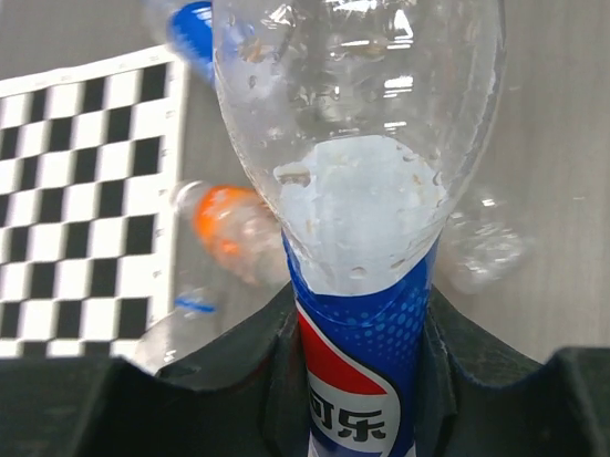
**Next: depth of the spot at <80, 149> minus depth of the spot at <524, 96>.**
approx. 7.0 inches

**Please tell me whether the spot at <231, 307> or the spot at <507, 42> is farther from the camera.**
the spot at <231, 307>

**What's the camera's distance to the spot at <609, 130>?**
approx. 11.7 inches

